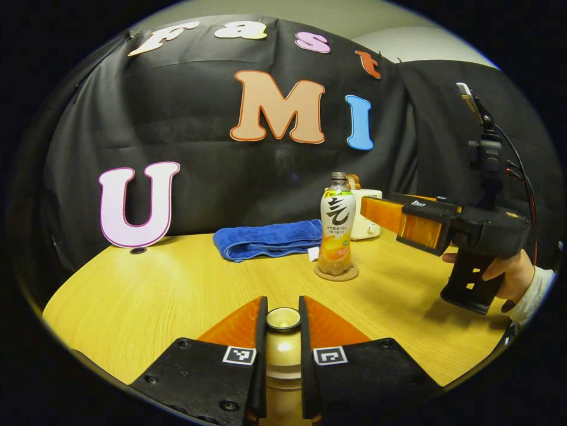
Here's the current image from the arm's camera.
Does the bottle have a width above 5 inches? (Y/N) N.
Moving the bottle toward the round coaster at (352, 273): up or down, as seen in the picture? Down.
